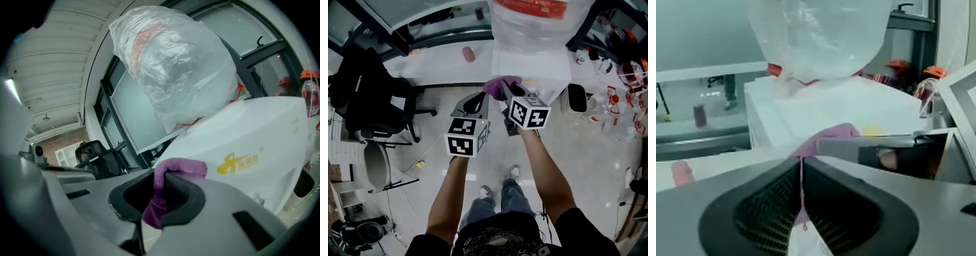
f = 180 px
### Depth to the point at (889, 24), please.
38.1 inches

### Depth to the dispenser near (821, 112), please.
10.2 inches

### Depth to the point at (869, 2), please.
8.4 inches

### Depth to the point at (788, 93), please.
12.0 inches

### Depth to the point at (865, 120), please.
10.2 inches

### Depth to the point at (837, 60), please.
9.5 inches

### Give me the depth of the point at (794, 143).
8.6 inches

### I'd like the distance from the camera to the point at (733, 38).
26.4 inches

